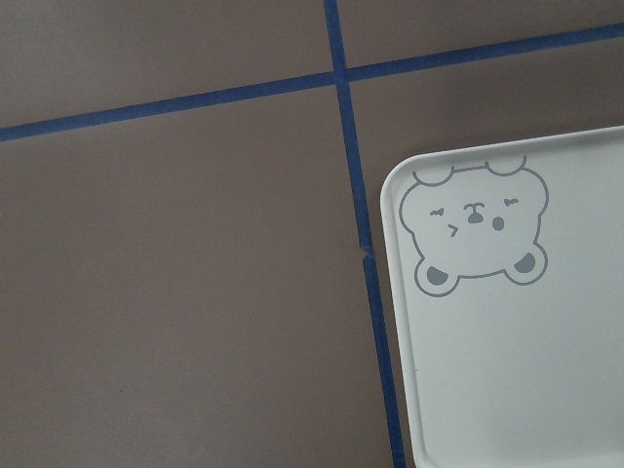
Work out how far the point at (304, 400) is from the camera's viewpoint. Reply in plain English.
Depth: 366 mm.
For this image, determine the depth of the point at (612, 419). Reply in plain English.
Depth: 357 mm.
Let me know the depth of the point at (271, 127). Reply in plain English.
347 mm.
How far is the point at (135, 97) from me, looking through this camera? Reply in plain English.
Depth: 348 mm.
how far between the point at (249, 116) and the point at (25, 344)
Reply in plain English.
roughly 259 mm
What distance is the point at (25, 344) from the camera at? Reply in plain English.
About 368 mm from the camera.
how far away is the point at (249, 116) from the camera in this shot
Reply in plain English.
Looks like 347 mm.
